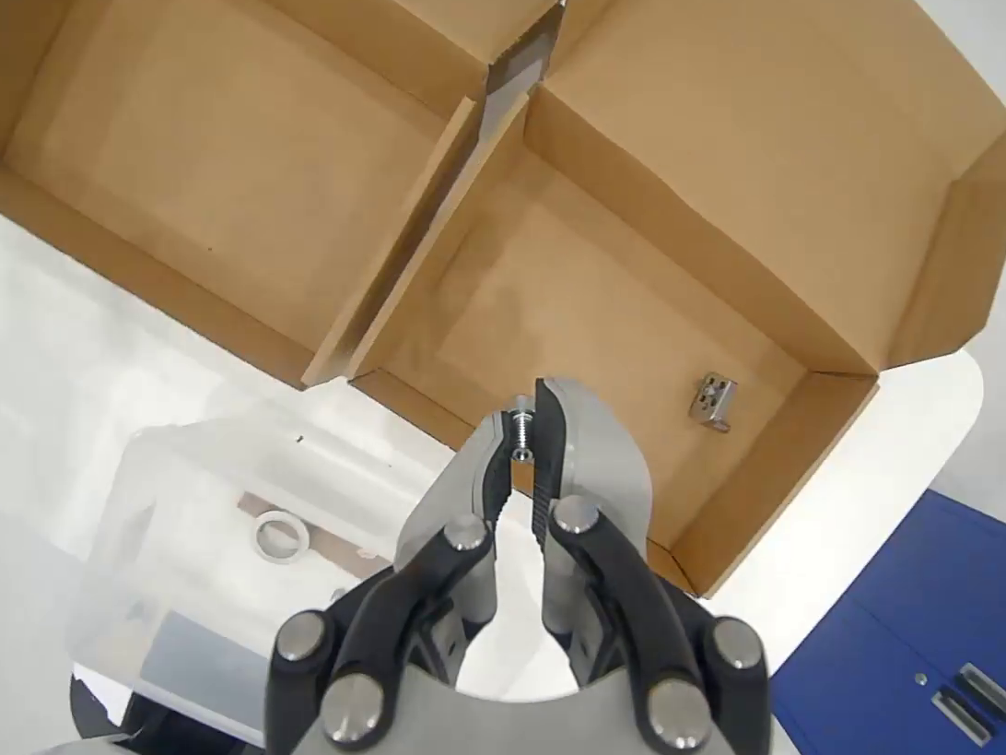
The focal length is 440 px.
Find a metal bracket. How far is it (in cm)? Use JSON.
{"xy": [715, 403], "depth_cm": 35.3}
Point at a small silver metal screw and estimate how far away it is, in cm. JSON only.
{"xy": [521, 430], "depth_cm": 12.5}
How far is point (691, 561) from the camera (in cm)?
36.5
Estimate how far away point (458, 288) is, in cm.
33.6
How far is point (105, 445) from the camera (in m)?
0.34
